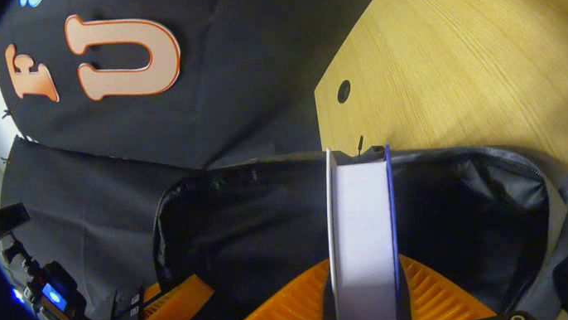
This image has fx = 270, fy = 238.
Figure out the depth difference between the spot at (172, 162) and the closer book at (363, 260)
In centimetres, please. Around 90.2 centimetres, I think.
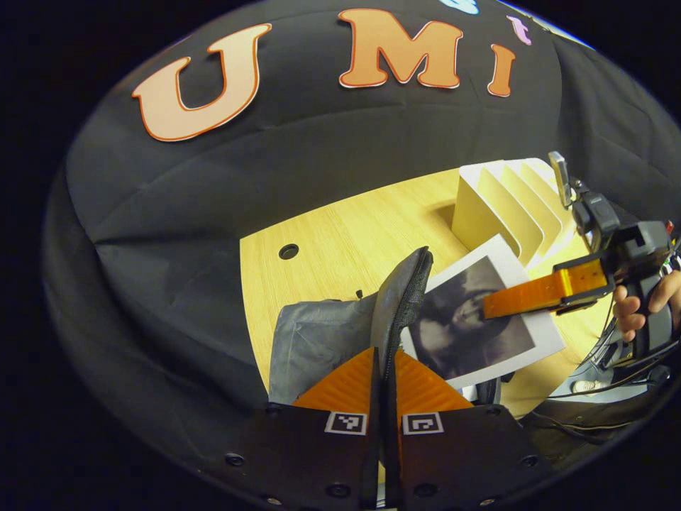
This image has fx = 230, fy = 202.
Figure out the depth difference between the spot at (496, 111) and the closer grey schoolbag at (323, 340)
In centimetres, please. Around 13.1 centimetres, I think.
